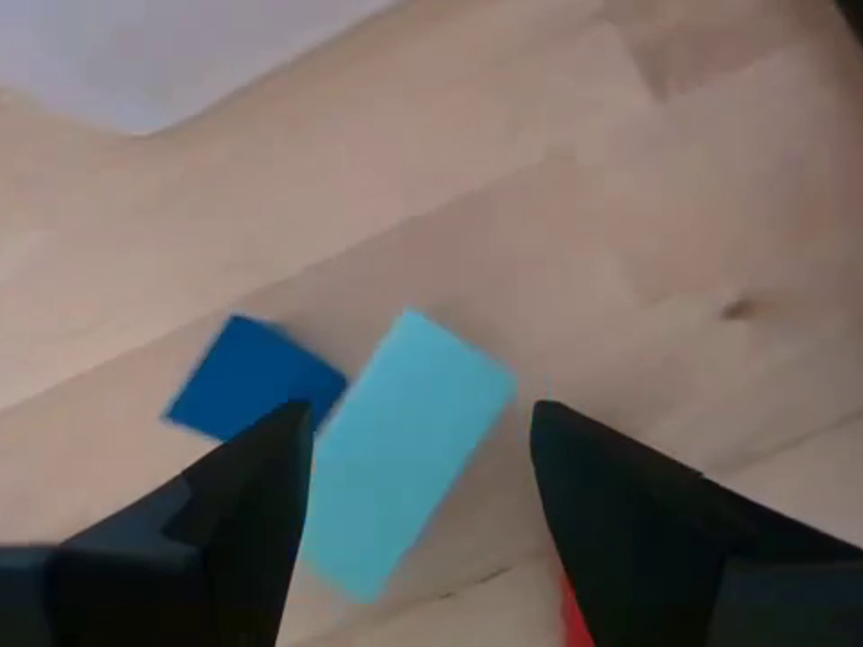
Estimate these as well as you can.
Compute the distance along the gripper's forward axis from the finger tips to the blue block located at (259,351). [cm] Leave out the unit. 3.3
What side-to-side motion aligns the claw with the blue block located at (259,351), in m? left: 0.038
